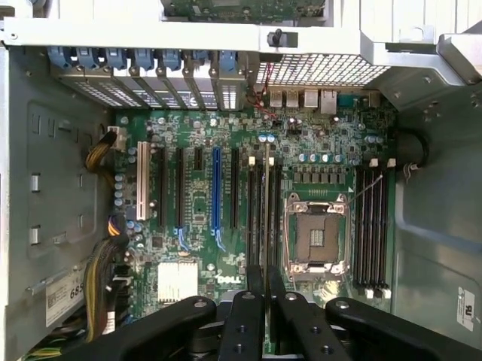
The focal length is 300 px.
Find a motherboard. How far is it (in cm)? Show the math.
Position in the image: (221, 193)
Edge pixels: (114, 210), (393, 200)
Size in the image = √((393 - 114)² + (210 - 200)²) = 279 px
Real size ≈ 32.1 cm
Distance = focal length × real size / size in the image = 300 × 32.1 / 279 = 34.5 cm
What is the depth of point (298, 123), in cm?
32.8
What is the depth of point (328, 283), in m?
0.341
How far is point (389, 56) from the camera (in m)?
0.204
